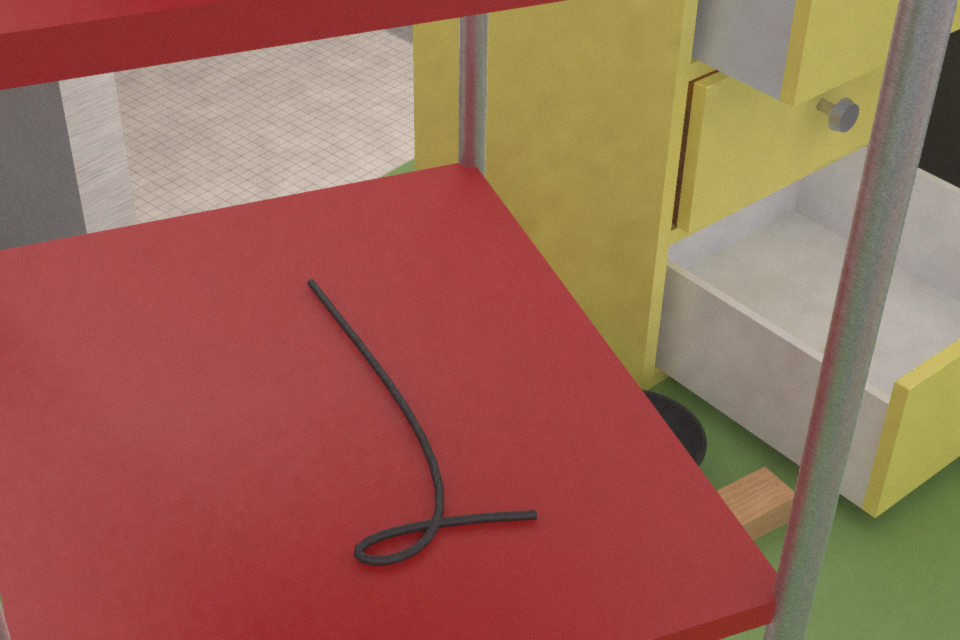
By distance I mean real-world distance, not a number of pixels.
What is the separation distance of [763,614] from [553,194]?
61.1cm

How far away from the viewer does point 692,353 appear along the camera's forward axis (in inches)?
44.33

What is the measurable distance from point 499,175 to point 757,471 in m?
0.336

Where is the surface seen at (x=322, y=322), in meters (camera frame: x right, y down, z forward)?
(-0.081, 0.001, 0.725)

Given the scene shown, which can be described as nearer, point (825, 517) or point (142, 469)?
point (825, 517)

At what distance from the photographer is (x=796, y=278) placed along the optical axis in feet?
4.157

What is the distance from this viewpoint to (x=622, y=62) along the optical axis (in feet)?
3.353

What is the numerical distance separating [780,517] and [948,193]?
0.354 m

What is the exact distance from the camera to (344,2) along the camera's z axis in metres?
0.351

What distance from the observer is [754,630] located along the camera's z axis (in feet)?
3.174

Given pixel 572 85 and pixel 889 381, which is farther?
pixel 889 381

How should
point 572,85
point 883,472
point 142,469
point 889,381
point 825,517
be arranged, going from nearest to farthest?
1. point 825,517
2. point 142,469
3. point 883,472
4. point 572,85
5. point 889,381

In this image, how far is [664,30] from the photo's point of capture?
3.201 ft

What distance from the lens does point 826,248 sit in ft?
4.283

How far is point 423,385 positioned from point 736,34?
0.405 meters

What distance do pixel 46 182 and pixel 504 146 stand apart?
50.24 inches

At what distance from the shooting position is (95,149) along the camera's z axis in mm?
2164

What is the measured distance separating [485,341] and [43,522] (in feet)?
0.760

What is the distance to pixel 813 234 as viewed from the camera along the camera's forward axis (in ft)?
4.342

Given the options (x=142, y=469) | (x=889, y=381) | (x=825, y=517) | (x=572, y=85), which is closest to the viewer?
(x=825, y=517)

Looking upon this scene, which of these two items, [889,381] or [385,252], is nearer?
[385,252]

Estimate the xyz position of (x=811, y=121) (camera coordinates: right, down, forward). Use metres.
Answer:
(0.261, -0.156, 1.109)

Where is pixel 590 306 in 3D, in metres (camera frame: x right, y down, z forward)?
(0.092, -0.011, 1.170)
